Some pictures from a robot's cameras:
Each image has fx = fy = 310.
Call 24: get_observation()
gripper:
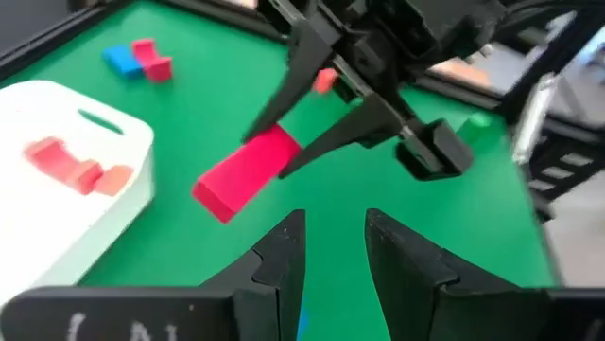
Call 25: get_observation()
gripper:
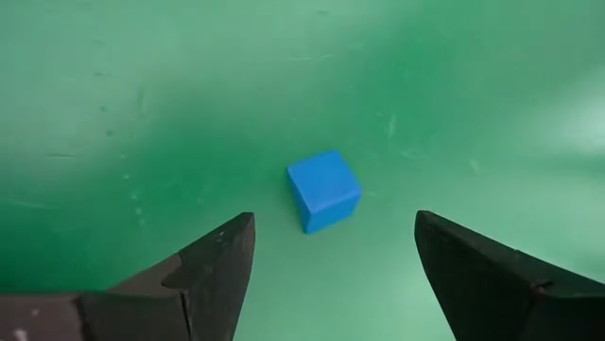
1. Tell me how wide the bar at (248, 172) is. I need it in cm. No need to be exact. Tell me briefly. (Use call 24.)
Best guess: 2 cm.
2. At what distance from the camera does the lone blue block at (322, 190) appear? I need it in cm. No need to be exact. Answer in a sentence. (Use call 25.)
I'd say 15 cm.
